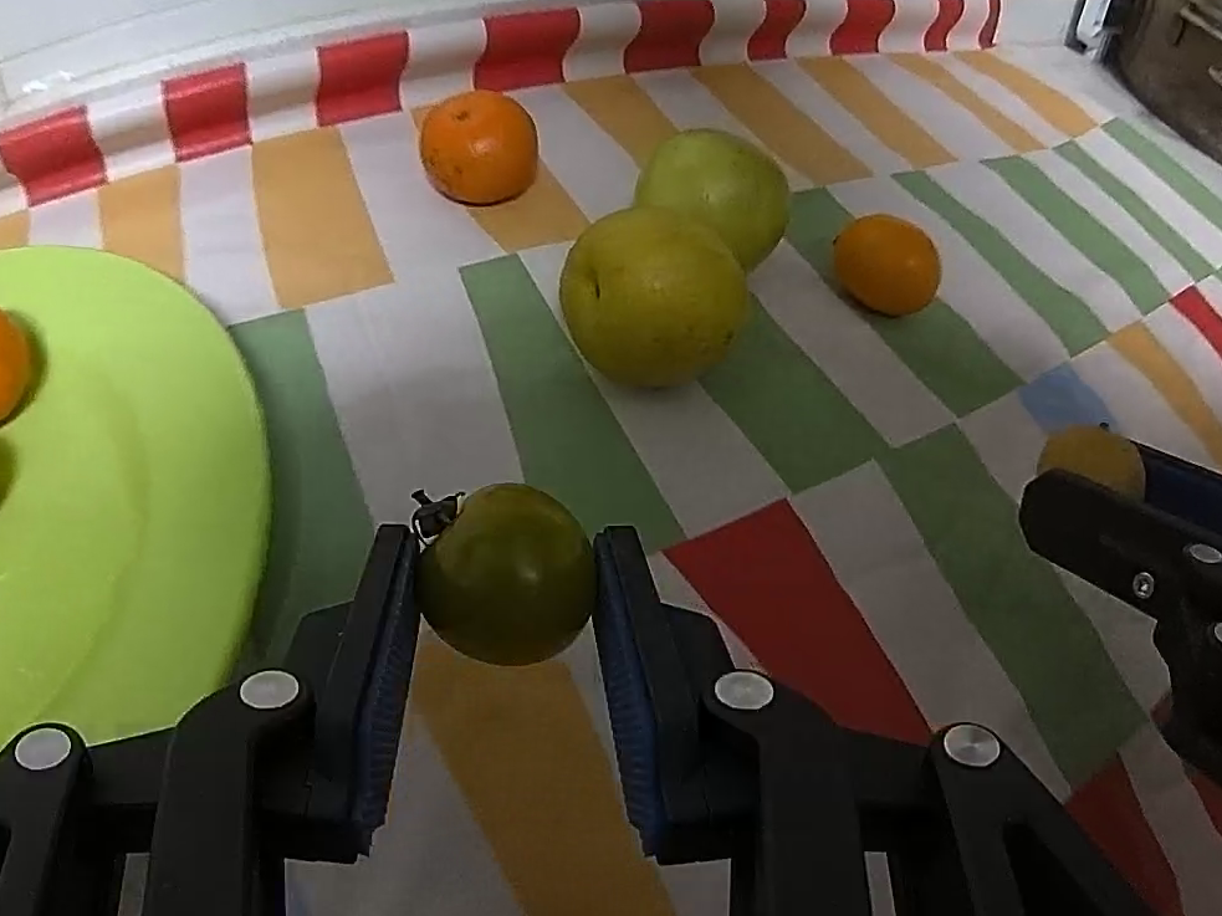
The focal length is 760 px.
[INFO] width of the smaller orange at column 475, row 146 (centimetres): 4.1
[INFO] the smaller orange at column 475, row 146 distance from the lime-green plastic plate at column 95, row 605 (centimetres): 18.5
